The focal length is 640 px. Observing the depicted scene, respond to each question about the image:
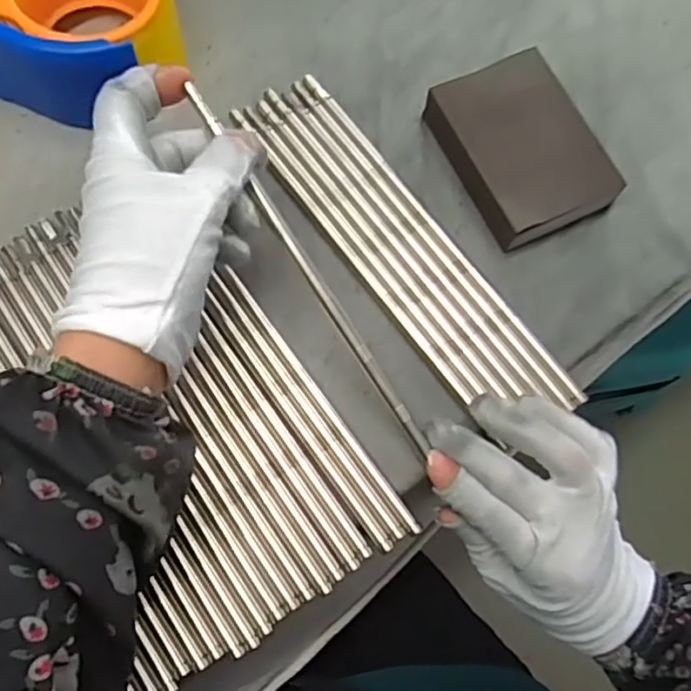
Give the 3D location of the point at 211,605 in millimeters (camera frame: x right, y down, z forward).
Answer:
(-62, 120, 292)

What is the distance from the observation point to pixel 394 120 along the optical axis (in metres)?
0.374

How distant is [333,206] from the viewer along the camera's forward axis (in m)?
0.356

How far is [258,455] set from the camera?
31.2 centimetres

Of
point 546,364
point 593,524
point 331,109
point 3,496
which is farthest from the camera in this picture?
point 331,109

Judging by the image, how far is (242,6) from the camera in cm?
39.7

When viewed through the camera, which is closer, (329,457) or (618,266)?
(329,457)

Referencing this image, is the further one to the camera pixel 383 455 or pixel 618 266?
pixel 618 266

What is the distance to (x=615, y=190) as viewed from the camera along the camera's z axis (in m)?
0.348

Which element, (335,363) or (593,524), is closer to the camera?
(593,524)

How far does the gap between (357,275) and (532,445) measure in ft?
0.414

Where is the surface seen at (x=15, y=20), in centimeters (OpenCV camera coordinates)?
(-16.6, -16.3, 32.4)

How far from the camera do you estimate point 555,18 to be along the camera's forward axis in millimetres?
401

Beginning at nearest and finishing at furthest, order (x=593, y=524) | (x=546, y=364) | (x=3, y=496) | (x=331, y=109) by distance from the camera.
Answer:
(x=3, y=496)
(x=593, y=524)
(x=546, y=364)
(x=331, y=109)

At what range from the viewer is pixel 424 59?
0.388m

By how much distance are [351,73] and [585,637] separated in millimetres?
335

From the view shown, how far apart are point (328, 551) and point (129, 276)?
157 millimetres

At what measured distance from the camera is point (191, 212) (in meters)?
0.243

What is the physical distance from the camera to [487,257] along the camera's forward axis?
0.353 m

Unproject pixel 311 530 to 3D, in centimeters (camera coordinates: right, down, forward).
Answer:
(-1.6, 8.9, 30.3)

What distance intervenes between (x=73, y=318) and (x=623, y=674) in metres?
0.311

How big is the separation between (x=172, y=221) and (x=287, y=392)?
0.113m

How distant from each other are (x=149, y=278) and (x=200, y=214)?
32 millimetres
